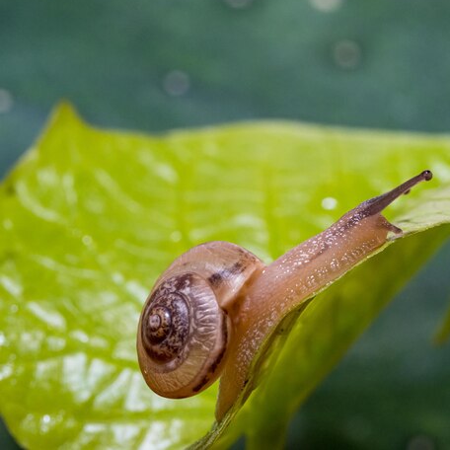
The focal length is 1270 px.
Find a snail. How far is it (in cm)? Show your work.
Pixel: (244, 302)
Endpoints: (141, 369), (431, 176)
Apparent span = √((431 − 141)² + (369 − 176)²) = 348 px
Actual span ≈ 3.2 cm
Depth = focal length × actual span / apparent span = 1270 × 3.2 / 348 = 11.7 cm
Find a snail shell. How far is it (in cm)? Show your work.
Pixel: (192, 318)
Endpoints: (157, 393), (226, 243)
Apparent span = √((226 − 157)² + (393 − 243)²) = 165 px
Actual span ≈ 1.5 cm
Depth = focal length × actual span / apparent span = 1270 × 1.5 / 165 = 11.5 cm
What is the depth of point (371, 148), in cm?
14.8
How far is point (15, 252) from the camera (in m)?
0.14
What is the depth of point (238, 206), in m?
0.14
